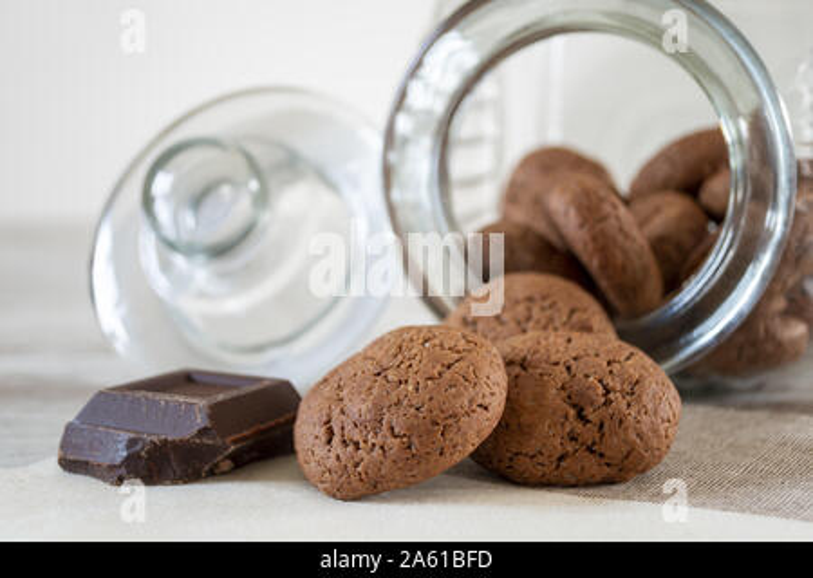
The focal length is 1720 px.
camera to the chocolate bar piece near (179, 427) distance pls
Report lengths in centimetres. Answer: 38.5
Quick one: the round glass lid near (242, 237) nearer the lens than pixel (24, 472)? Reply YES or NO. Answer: NO
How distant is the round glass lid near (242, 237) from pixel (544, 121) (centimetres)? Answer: 14.3
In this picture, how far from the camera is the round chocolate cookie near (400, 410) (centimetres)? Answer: 36.5
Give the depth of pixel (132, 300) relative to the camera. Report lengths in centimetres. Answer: 46.9
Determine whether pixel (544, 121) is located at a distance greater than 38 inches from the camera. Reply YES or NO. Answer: NO
